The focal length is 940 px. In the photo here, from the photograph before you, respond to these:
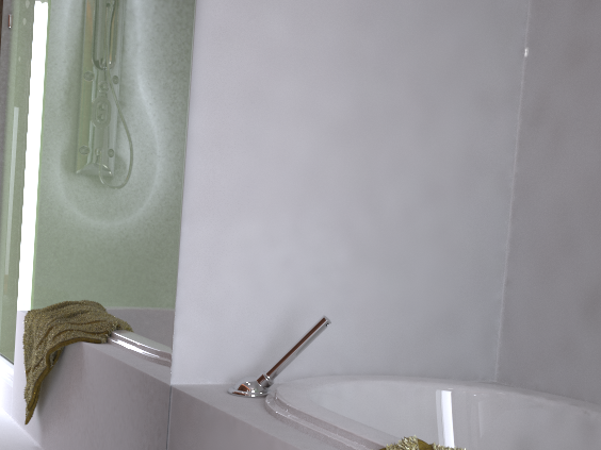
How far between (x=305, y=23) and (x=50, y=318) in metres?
1.00

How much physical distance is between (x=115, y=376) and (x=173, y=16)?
2.86 ft

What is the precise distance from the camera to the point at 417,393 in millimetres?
2485

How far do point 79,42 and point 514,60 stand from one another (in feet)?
4.28

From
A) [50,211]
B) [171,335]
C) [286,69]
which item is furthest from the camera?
[286,69]

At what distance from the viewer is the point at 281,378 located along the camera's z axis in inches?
97.7

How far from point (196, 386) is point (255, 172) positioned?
564mm

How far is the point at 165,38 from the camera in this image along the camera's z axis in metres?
2.27

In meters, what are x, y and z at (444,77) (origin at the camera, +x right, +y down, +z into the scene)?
(0.40, -0.41, 2.71)

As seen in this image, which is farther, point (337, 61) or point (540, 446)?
point (337, 61)

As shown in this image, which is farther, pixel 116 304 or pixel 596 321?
pixel 596 321

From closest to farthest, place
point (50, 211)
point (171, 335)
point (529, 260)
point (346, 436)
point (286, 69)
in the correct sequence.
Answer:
point (346, 436), point (50, 211), point (171, 335), point (286, 69), point (529, 260)

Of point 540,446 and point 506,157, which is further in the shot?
point 506,157

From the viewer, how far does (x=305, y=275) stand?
2506mm

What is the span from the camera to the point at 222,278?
2.39 metres

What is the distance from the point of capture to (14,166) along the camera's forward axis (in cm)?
211

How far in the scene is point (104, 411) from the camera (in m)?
2.22

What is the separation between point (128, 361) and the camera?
225 centimetres

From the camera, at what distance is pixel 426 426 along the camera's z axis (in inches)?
97.3

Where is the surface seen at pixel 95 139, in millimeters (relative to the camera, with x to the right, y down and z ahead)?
(-477, -198, 2196)

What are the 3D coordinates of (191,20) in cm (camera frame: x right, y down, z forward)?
(-26, -49, 231)

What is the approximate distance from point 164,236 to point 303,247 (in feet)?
1.31

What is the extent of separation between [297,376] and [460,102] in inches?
35.8
